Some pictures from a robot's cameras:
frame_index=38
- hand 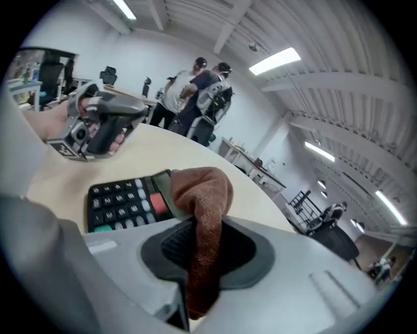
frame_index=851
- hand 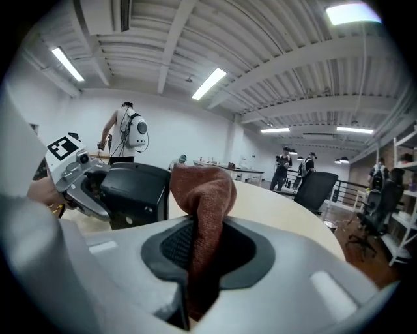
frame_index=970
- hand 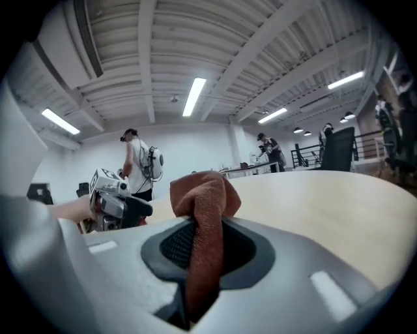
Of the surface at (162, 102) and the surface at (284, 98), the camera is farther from the surface at (284, 98).
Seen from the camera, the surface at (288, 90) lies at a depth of 2.3 m.
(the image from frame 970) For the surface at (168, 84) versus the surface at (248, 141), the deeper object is the surface at (248, 141).
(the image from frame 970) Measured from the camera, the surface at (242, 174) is 3.8 m away.
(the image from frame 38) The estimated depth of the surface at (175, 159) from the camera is 0.3 m.
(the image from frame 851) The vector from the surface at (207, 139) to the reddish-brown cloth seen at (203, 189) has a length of 3.7 m.
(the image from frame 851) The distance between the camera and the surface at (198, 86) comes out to 2.5 m.
